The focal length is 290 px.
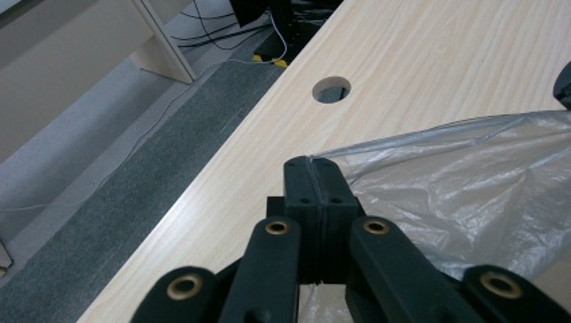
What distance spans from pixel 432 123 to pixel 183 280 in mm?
312

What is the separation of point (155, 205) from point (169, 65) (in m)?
0.829

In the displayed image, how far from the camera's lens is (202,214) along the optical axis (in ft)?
1.059

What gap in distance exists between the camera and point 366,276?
0.063 m

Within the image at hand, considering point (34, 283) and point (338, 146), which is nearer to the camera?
point (338, 146)

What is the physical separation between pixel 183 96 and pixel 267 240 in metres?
1.680

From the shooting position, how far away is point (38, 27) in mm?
1062

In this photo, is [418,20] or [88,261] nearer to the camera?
[418,20]

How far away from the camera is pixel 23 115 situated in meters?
1.112

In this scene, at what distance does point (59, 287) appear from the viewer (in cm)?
110.3

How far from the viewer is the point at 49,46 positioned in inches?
43.49

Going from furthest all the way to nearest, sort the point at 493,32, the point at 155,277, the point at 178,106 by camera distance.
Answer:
the point at 178,106
the point at 493,32
the point at 155,277

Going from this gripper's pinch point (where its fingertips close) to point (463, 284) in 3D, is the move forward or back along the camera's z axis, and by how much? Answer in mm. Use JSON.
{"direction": "back", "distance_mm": 57}

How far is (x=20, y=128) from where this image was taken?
1120 mm

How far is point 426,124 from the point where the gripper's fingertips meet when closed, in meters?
0.244

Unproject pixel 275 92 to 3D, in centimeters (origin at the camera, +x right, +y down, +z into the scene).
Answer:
(-1.4, -9.7, 40.6)

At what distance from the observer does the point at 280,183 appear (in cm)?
31.7

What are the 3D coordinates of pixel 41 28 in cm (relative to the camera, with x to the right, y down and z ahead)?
(-90.0, -49.1, 107.1)

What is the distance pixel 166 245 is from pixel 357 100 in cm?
27.5

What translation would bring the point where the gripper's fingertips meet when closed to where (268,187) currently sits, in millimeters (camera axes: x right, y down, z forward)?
(-27, 21, 205)

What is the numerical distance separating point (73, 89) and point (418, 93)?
4.548 feet

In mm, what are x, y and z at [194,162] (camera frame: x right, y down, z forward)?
(-403, 1, 1301)

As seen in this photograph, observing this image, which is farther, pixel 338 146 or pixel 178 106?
pixel 178 106

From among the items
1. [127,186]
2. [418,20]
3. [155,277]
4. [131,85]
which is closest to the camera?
[155,277]

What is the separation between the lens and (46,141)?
68.16 inches

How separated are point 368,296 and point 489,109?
0.308 m

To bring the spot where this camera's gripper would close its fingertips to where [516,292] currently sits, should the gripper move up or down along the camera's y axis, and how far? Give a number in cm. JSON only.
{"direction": "down", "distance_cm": 1.7}
